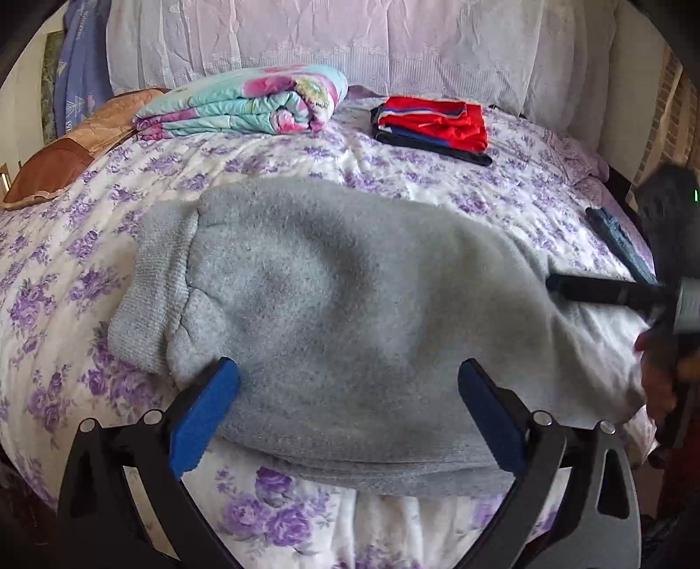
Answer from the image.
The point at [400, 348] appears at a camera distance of 4.8 inches.
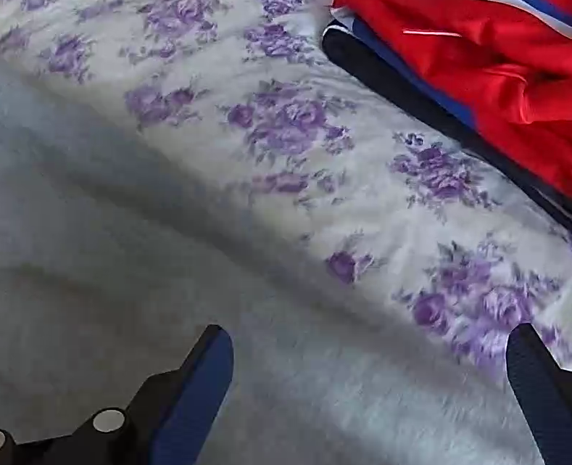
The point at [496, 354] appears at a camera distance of 7.0 inches.
